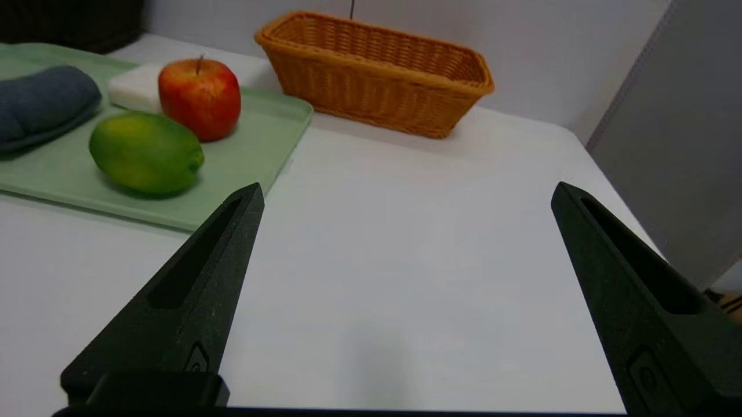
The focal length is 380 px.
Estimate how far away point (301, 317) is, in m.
0.250
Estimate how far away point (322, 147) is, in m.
0.426
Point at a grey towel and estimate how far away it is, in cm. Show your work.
Position in the image: (50, 100)
Endpoints: (37, 73), (54, 138)
Span in the image = √((54 − 37)² + (138 − 73)²) = 67 px
Actual span ≈ 5.7 cm
Distance from the camera = focal length × actual span ÷ span in the image = 380 × 5.7 ÷ 67 = 32.3 cm
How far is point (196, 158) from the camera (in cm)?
30.5
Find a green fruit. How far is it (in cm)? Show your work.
Position in the image: (145, 148)
Endpoints: (132, 189), (159, 115)
Span in the image = √((159 − 132)² + (189 − 115)²) = 79 px
Actual span ≈ 6.1 cm
Distance from the camera = focal length × actual span ÷ span in the image = 380 × 6.1 ÷ 79 = 29.3 cm
